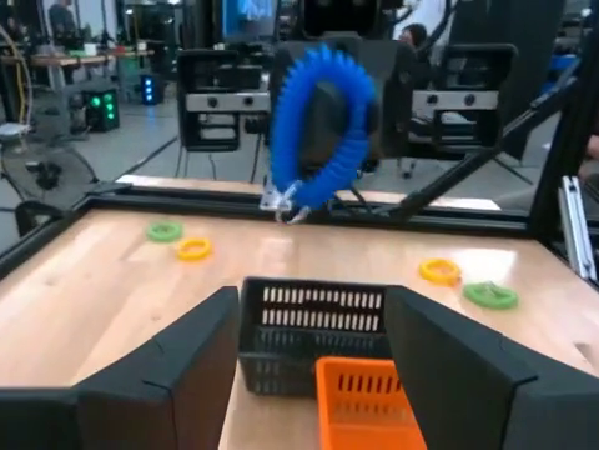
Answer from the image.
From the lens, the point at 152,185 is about 74.6 cm away.
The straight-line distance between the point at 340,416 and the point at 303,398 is 3.8 cm.
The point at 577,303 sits 50.1 cm from the camera.
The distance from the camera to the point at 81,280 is 45.8 cm.
